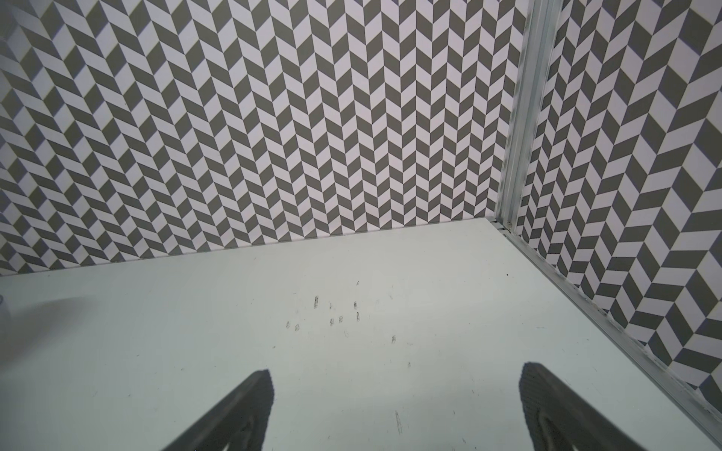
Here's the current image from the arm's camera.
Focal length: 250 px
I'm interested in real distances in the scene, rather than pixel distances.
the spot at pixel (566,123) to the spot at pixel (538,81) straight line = 84 mm
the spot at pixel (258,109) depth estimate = 394 mm
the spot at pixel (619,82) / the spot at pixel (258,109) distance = 462 mm
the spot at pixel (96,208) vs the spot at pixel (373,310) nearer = the spot at pixel (373,310)
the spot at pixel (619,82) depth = 279 mm
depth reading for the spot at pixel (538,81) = 383 mm
